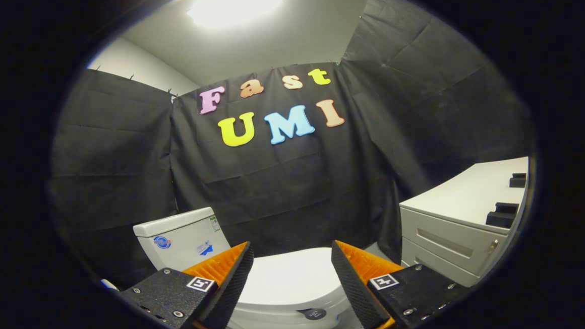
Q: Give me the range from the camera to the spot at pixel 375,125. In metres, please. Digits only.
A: 1.05
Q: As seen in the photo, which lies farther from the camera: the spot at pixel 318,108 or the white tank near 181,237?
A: spot at pixel 318,108
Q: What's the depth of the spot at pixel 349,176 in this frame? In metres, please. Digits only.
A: 1.17
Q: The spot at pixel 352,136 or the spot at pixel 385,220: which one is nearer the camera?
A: spot at pixel 385,220
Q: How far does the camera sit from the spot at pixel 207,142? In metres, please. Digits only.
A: 1.30
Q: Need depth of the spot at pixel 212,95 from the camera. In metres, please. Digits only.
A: 1.52
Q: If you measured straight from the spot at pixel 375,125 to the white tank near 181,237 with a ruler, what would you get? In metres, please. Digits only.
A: 1.29
